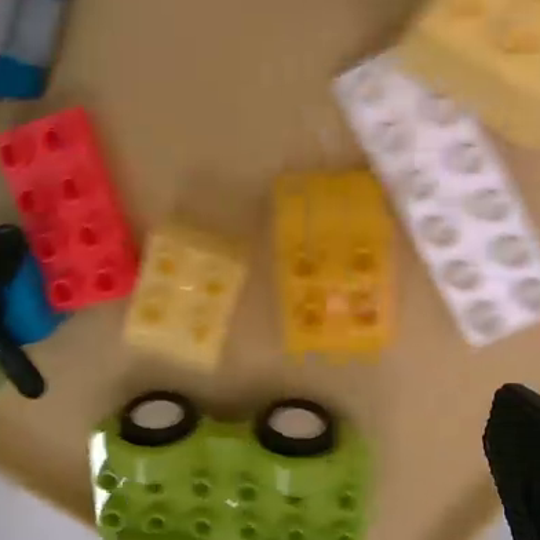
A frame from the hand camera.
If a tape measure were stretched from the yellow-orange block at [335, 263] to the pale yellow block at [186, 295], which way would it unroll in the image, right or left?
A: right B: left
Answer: B
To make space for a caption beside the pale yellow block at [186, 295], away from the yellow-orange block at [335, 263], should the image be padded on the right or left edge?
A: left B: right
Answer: A
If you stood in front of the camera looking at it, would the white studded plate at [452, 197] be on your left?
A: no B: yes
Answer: B
